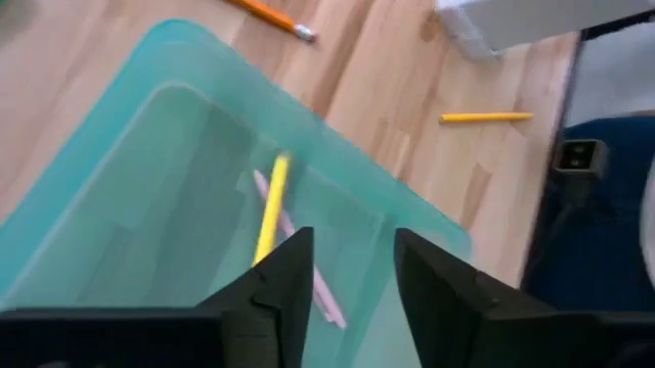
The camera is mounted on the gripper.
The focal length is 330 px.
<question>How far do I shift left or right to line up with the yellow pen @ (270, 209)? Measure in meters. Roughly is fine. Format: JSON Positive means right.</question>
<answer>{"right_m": -0.05}</answer>
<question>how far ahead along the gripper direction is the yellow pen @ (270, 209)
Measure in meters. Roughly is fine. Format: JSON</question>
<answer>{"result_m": 0.12}</answer>
